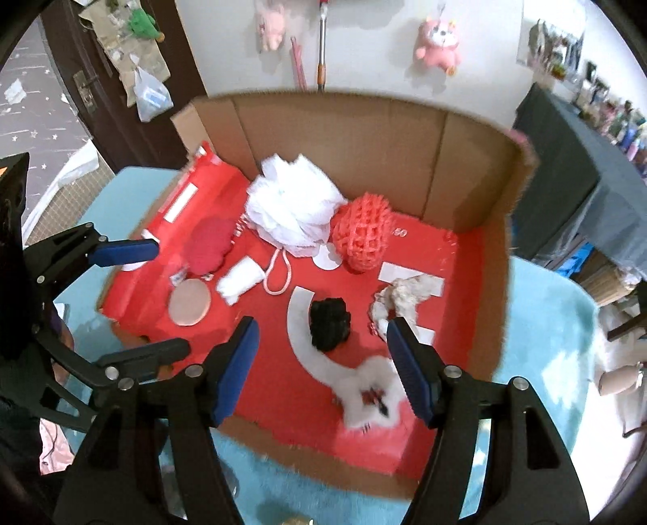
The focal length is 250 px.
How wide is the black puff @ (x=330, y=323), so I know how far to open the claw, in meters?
0.033

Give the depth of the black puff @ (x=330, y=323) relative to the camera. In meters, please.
0.188

